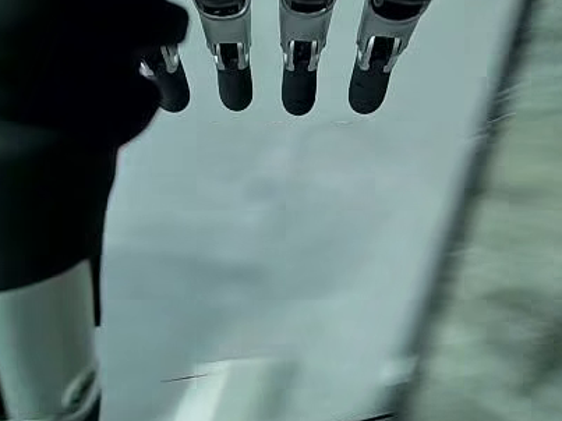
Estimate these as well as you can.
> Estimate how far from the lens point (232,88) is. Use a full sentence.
Looking through the camera, point (232,88) is about 16.8 cm away.
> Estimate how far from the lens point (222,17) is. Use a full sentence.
Looking through the camera, point (222,17) is about 12.8 cm away.
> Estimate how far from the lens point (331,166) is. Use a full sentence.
Looking through the camera, point (331,166) is about 47.8 cm away.
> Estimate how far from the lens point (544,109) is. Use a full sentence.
Looking through the camera, point (544,109) is about 67.0 cm away.
